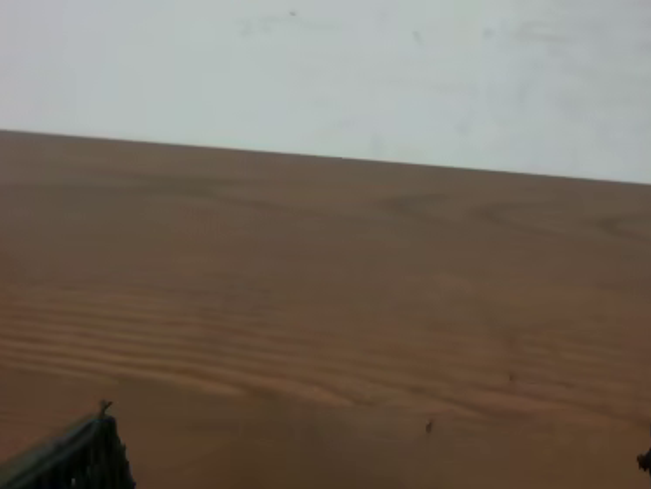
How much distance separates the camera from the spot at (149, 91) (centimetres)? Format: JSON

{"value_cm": 62.7}

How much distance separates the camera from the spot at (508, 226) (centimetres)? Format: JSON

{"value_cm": 49.8}

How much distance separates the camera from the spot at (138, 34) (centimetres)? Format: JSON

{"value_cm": 59.8}

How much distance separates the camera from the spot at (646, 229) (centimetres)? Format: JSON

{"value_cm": 49.2}

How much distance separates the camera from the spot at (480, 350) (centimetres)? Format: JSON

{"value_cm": 35.9}

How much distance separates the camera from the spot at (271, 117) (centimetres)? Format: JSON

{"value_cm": 61.7}

